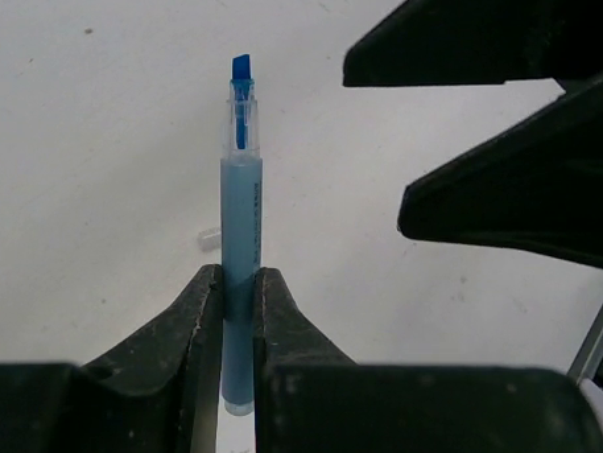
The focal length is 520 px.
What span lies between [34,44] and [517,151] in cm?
42.1

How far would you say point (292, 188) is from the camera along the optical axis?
42.2cm

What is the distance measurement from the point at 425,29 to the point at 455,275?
0.966ft

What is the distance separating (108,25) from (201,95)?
0.344 ft

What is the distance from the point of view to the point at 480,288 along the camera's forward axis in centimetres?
43.3

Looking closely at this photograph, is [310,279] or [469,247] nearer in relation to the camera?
[310,279]

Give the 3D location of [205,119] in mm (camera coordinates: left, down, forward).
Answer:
(80, -89, 425)

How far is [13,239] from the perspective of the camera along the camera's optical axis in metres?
0.343

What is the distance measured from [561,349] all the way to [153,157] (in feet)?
1.179

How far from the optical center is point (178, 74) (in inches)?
17.16

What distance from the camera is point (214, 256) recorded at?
14.95 inches

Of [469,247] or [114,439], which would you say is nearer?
[114,439]

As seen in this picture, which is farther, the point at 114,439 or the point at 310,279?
the point at 310,279

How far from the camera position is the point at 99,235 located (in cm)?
36.1

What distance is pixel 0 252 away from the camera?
13.26 inches

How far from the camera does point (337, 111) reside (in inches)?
18.38

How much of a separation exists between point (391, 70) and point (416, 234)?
7.6 cm

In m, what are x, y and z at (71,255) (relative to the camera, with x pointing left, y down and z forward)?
(0.160, 0.020, 0.350)

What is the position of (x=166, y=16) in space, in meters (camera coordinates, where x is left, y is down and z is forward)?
(0.122, -0.190, 0.457)

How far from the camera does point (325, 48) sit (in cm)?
49.4

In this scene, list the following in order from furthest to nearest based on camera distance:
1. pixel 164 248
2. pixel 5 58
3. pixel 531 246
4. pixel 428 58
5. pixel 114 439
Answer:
pixel 5 58 > pixel 164 248 > pixel 428 58 > pixel 531 246 > pixel 114 439

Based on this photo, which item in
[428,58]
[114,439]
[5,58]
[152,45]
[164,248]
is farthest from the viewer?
[152,45]

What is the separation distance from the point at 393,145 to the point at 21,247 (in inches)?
12.37
